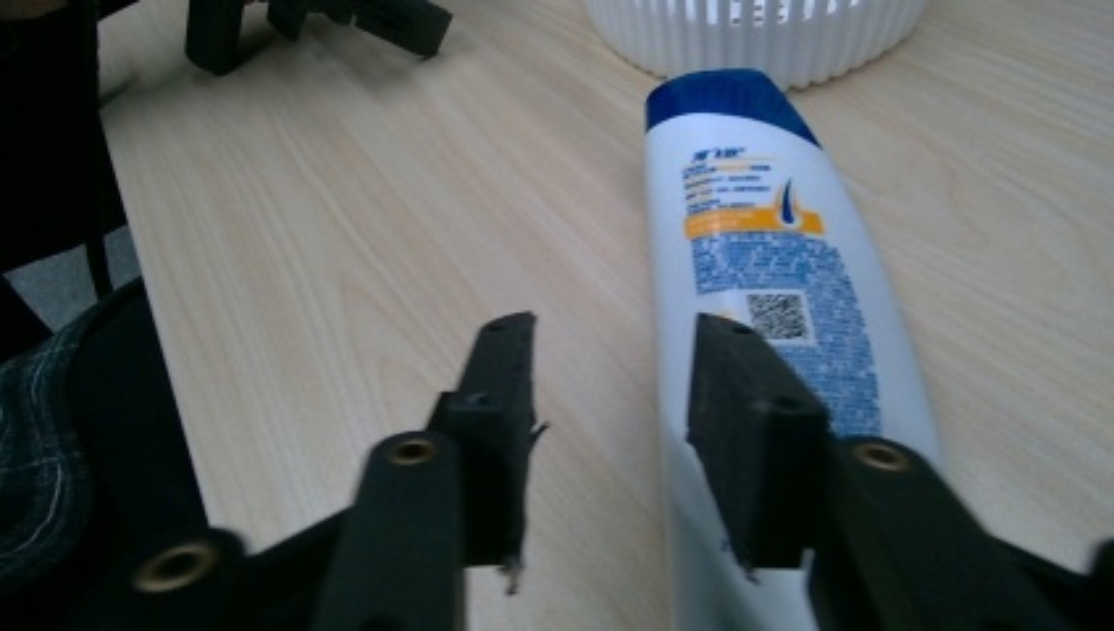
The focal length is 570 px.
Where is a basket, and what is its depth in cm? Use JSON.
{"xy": [805, 40], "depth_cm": 19.8}
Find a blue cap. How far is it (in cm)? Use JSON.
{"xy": [736, 93], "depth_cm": 17.5}
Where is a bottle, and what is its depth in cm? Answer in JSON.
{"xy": [768, 261], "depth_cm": 13.9}
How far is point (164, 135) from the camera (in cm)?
29.8
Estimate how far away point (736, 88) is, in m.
0.18
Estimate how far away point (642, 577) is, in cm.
13.9
